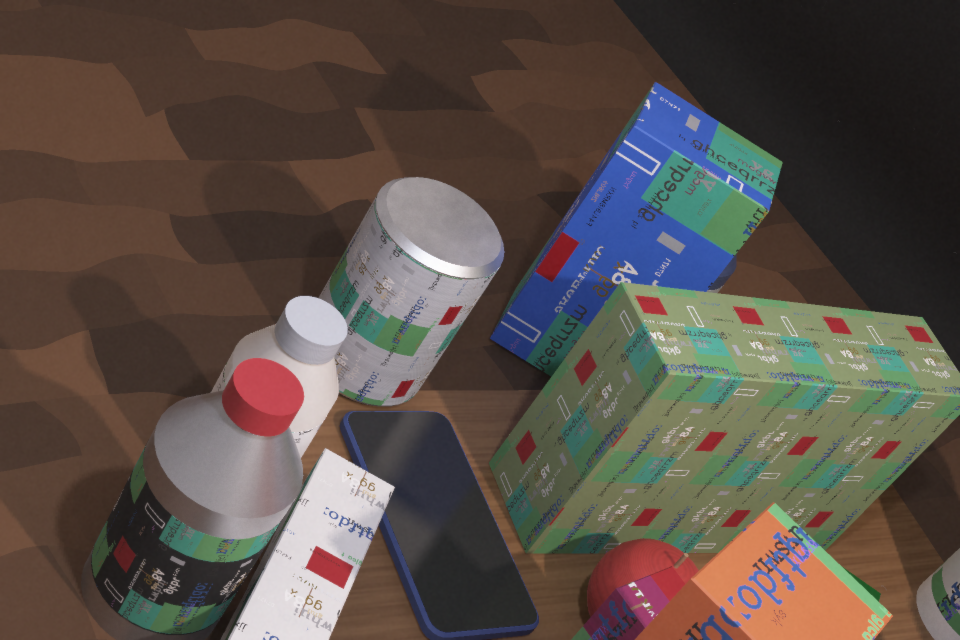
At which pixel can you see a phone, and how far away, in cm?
(440,527), 79.8 cm

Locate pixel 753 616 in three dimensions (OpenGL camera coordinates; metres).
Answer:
(0.099, -0.107, -0.564)

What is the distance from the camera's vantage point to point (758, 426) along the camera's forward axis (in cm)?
80.5

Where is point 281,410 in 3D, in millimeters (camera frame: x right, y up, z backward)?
(-78, -36, -611)

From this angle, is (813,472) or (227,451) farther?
(813,472)

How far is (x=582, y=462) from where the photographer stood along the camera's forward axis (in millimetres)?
790

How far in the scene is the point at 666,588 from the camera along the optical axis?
0.73m

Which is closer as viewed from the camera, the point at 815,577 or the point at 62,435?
the point at 815,577

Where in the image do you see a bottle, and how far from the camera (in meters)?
(198,508), 0.618 meters

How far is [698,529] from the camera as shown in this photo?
0.87 m

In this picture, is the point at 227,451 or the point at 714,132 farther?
the point at 714,132

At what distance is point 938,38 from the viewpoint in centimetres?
123.0

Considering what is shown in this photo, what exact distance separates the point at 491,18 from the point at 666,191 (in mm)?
427

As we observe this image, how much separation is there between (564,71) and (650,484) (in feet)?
1.65

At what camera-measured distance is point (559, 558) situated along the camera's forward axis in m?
0.84

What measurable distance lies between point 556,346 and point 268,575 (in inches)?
12.05

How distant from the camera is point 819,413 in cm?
81.6

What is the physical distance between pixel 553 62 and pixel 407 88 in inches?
6.85

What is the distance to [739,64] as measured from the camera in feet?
4.53
